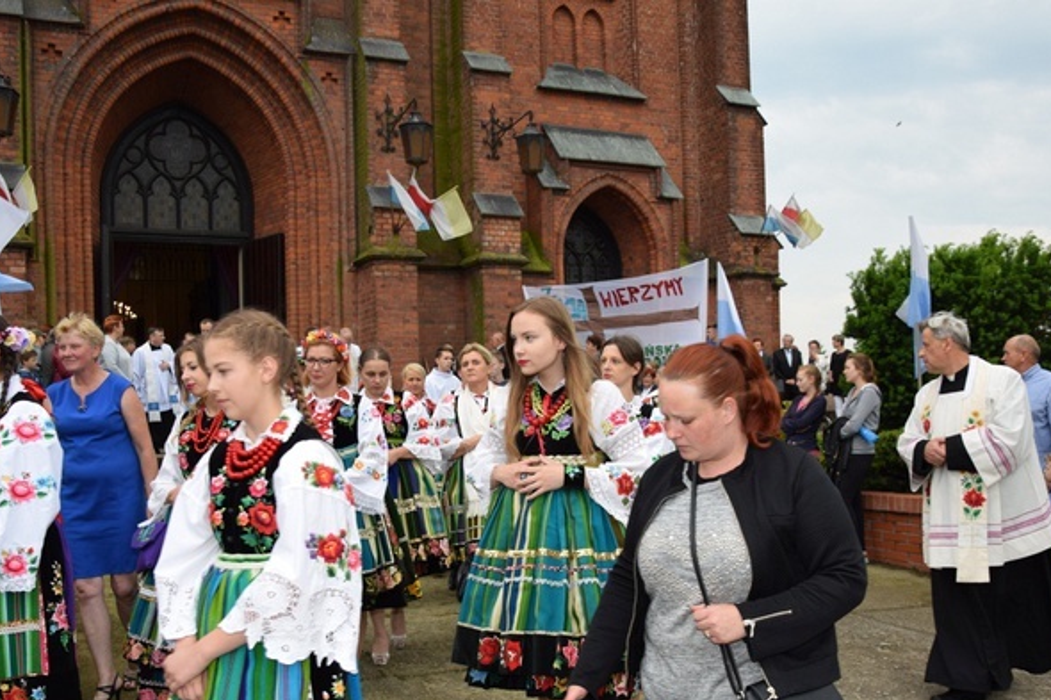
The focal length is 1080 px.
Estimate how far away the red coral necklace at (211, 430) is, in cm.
497.3
